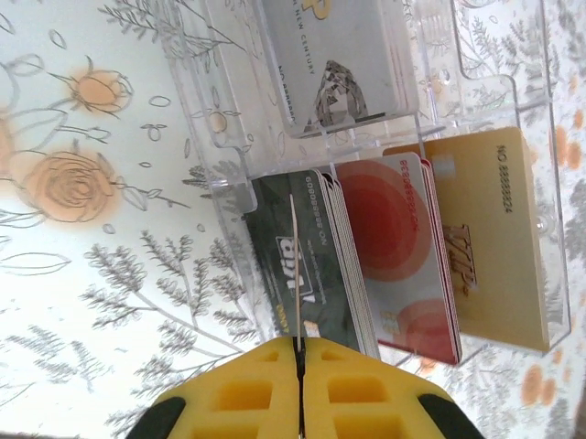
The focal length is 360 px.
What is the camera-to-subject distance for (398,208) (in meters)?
0.136

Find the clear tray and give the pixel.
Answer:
[220,119]

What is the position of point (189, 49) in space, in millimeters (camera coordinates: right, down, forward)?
(-46, -74, 155)

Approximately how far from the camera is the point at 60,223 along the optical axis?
0.134 meters

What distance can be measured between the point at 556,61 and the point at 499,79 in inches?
4.06

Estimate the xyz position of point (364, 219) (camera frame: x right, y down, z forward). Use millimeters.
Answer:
(29, 0, 148)

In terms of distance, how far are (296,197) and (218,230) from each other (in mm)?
48

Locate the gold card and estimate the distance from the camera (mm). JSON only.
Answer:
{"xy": [494, 238], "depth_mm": 136}

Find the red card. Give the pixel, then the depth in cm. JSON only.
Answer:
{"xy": [394, 256], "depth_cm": 14.5}

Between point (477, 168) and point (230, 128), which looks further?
point (230, 128)

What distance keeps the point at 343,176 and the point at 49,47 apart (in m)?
0.120

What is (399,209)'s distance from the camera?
13.6 centimetres

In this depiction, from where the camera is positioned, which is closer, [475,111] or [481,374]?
[475,111]

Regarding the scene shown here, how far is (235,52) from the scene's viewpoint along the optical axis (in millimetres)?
166

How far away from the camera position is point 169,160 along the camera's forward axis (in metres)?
0.153

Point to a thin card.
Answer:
(289,265)

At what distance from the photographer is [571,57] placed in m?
0.352

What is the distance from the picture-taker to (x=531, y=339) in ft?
0.458

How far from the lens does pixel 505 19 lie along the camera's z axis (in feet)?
0.937

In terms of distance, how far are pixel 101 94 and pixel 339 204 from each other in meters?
0.102

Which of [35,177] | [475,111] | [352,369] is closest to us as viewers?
[352,369]
